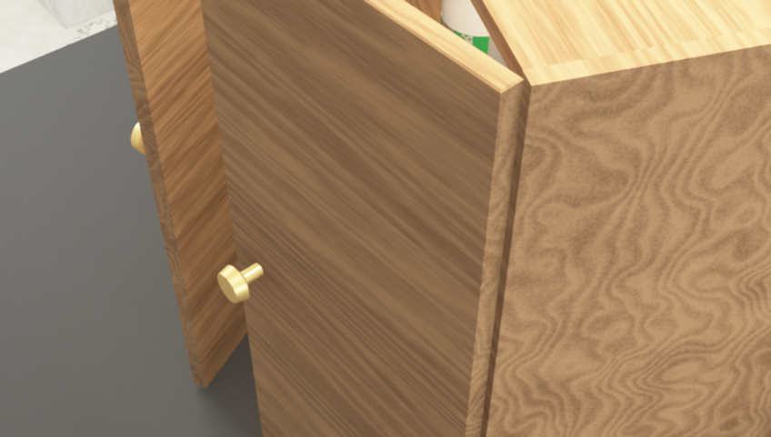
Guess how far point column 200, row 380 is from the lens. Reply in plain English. About 104.6 centimetres.
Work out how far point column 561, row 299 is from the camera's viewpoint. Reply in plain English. It's 57.0 centimetres away.
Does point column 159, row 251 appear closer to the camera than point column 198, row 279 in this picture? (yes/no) No.
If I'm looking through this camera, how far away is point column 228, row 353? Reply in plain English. It's about 107.5 centimetres away.
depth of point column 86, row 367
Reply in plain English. About 107.5 centimetres from the camera.
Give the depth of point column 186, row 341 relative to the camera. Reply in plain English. 100.8 centimetres, roughly.
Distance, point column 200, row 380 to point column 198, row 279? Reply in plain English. Around 13.4 centimetres, point to point.
